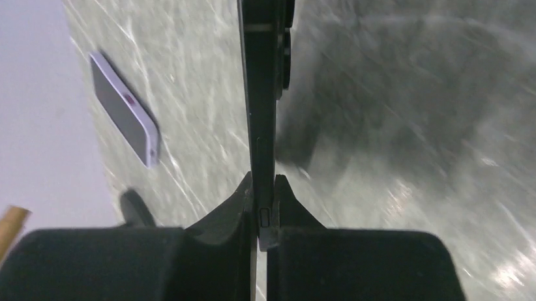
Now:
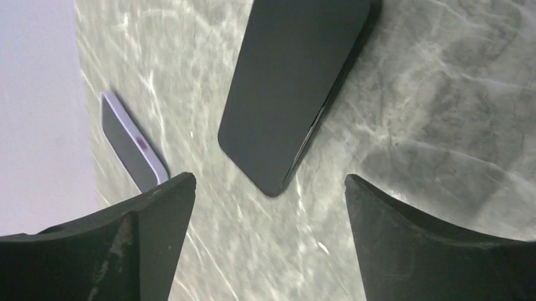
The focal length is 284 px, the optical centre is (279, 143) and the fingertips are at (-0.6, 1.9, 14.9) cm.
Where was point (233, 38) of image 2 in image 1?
out of view
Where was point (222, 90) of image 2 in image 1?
[193, 18]
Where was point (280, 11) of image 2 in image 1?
out of view
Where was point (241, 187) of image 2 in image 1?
[222, 125]
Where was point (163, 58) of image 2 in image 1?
[137, 0]
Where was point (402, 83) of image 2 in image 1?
out of view
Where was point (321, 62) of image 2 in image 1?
out of view
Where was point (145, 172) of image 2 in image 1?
[135, 128]
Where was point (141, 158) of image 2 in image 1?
[130, 113]
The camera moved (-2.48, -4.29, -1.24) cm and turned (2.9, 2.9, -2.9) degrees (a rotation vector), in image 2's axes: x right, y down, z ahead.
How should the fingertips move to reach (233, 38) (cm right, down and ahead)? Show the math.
In image 1: out of view, so can't triangulate
Depth by eye ≈ 19.5 cm
Right of the camera = (x − centre x) × depth ÷ focal length = (233 − 279) × 19.5 ÷ 284 = -3.2 cm
Down from the camera = (y − centre y) × depth ÷ focal length = (38 − 143) × 19.5 ÷ 284 = -7.2 cm
From the fingertips = (right, down, depth) − fingertips = (-3.2, -7.2, 19.5) − (-0.6, 1.9, 14.9) = (-2.6, -9.1, 4.6) cm
Between the fingers? no
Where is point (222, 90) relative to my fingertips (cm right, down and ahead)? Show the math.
In image 1: (193, 18)
Lens distortion: small
With the camera's turn undone = (193, 18) rotated by (-2.9, -2.9, 2.9) degrees = (185, 28)
Parallax in y = 28 − 90 = -62 px
Pixels from centre = 28 − 143 = -115 px
Depth = (focal length × move down − pixels from centre × move ahead) ÷ parallax = (284 × (-4.29) − (-115) × (-1.24)) ÷ (-62) = (-1218.36 − 142.6) ÷ (-62) = -1360.96 ÷ (-62) = 22.0 cm
Right of the camera ≈ -4.5 cm
Down from the camera ≈ -4.2 cm
From the fingertips = (right, down, depth) − fingertips = (-4.5, -4.2, 22.0) − (-0.6, 1.9, 14.9) = (-3.9, -6.1, 7.1) cm
Between the fingers? no
